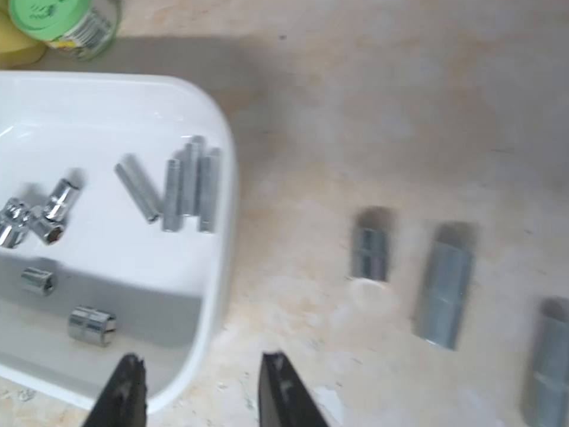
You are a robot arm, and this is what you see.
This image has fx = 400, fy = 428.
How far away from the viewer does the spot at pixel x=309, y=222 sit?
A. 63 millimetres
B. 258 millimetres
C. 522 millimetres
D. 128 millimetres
B
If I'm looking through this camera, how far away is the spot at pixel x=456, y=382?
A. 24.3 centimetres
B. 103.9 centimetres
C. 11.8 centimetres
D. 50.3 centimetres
A
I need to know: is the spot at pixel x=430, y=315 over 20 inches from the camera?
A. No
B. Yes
A
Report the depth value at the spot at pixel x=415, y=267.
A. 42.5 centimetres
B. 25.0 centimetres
B
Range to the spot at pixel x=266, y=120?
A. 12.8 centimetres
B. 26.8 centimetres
B
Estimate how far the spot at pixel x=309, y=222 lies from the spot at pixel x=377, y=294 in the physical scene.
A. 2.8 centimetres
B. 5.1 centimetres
B
